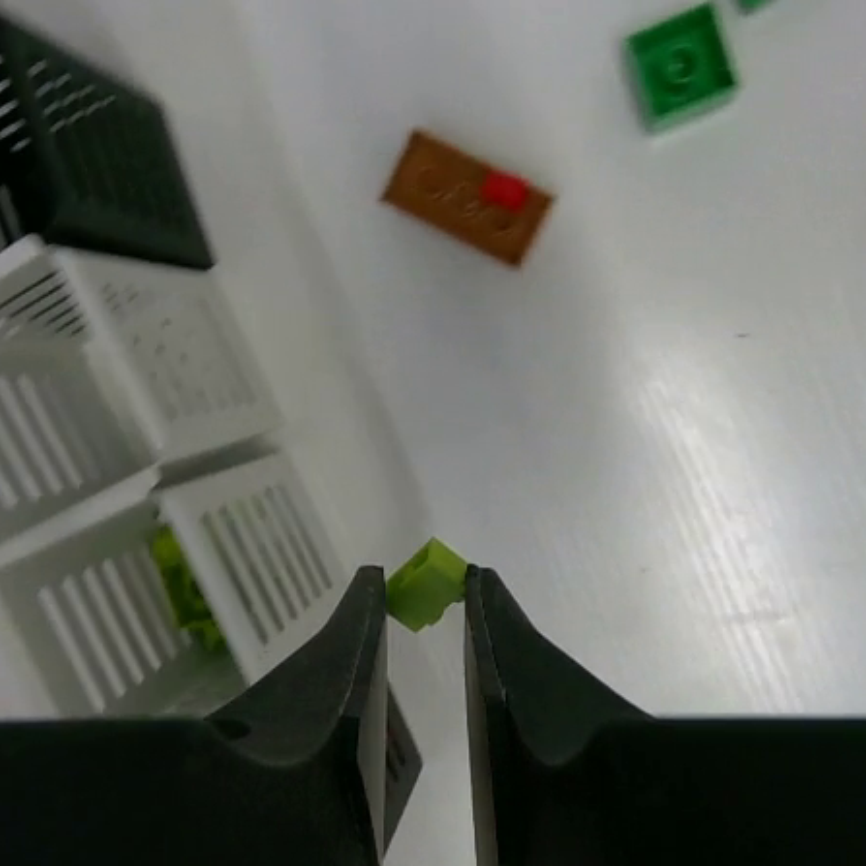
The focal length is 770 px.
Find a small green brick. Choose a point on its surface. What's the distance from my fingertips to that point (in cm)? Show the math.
Where the fingertips would meet: at (427, 585), depth: about 14.9 cm
Small green brick: at (684, 76), depth: about 27.3 cm
Ahead = object depth - fingertip depth = 27.3 - 14.9 = 12.4 cm
Right of the fingertips: about 9.1 cm
Down from the fingertips: about -16.5 cm
Total distance = sqrt(ahead^2 + right^2 + down^2) = sqrt(12.4^2 + 9.1^2 + (-16.5)^2) = 22.6 cm
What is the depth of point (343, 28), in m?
0.310
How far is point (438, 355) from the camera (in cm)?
32.2
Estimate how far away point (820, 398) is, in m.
0.296
